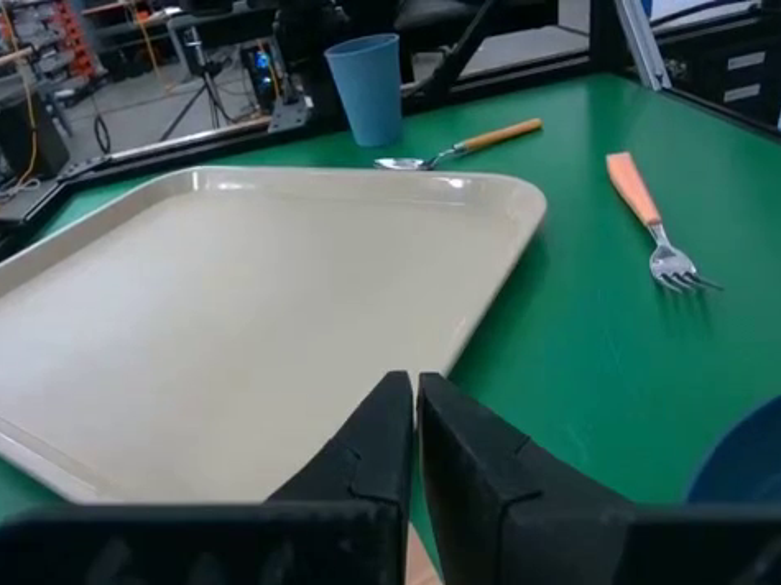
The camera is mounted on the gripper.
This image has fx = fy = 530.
Q: For a 4cm opening, is the cup narrow enough? Return JSON.
A: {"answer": false}
Q: Which is the more distant of the tray and the spoon? Return JSON.
A: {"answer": "spoon"}
Q: Do you think the tan handle located at (625, 175) or the cup is closer to the camera? Return JSON.
A: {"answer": "tan handle"}
Q: What is the true 3D distance from the cup located at (362, 58) to the tan handle located at (625, 175)? [centimeters] Return JSON.
A: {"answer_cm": 28.8}
